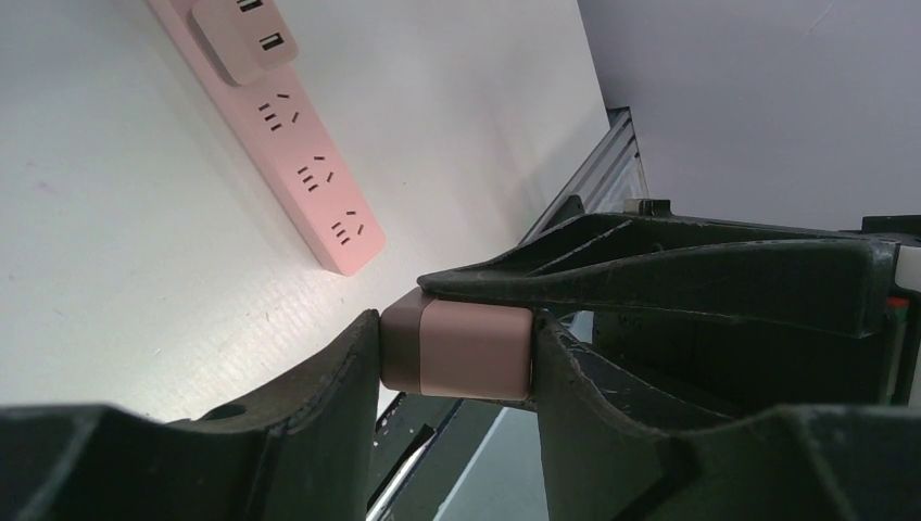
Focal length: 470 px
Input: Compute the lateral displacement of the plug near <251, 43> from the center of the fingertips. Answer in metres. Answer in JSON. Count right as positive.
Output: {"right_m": -0.099}
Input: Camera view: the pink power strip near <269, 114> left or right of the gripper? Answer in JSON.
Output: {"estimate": "left"}
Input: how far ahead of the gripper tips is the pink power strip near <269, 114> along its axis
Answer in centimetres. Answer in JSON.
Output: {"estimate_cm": 16.1}
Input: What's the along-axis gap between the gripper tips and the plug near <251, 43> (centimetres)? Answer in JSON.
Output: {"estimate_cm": 14.0}
